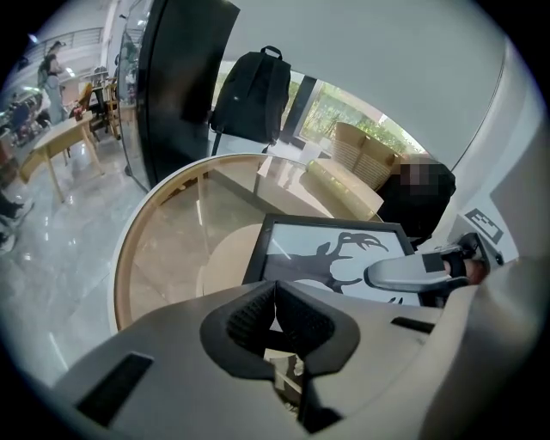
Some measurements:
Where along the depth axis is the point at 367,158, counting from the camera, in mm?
463mm

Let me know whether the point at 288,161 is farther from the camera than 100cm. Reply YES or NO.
NO

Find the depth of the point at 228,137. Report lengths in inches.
24.5in

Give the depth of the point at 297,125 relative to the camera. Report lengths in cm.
70.5cm

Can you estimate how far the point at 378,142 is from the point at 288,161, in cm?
42.5cm

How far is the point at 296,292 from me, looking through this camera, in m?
0.082m

